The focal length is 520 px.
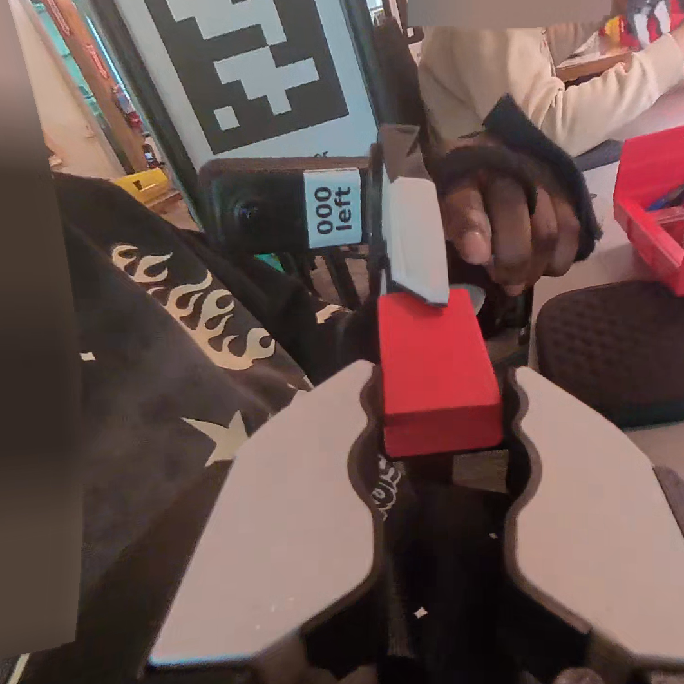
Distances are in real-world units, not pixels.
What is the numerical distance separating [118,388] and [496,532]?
249mm

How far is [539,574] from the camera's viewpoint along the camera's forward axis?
0.065m

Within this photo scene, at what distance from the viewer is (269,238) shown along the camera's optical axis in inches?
11.23

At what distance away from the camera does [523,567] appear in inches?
2.63

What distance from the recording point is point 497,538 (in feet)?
1.062

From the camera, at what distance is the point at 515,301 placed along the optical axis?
302 millimetres

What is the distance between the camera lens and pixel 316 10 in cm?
55.6

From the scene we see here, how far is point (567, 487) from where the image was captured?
8.0 cm

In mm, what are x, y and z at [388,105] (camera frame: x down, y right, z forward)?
(-241, 60, 583)

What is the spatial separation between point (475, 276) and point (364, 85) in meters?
0.398

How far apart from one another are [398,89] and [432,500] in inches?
39.10

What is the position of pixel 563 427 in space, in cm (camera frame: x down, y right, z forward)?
(1.7, 4.4, 9.4)

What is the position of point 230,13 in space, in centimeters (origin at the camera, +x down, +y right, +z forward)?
(-30.0, -9.1, 56.5)

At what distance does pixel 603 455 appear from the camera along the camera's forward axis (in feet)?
0.282

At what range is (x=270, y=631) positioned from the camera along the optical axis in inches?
2.54
